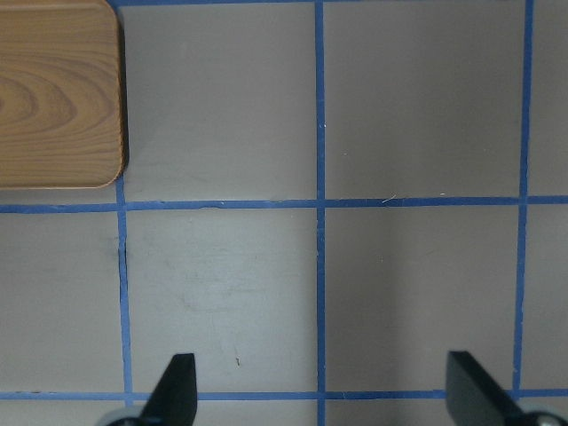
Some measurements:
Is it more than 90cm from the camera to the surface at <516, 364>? no
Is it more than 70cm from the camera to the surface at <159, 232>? no
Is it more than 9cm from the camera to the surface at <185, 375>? yes
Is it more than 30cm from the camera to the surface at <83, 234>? yes
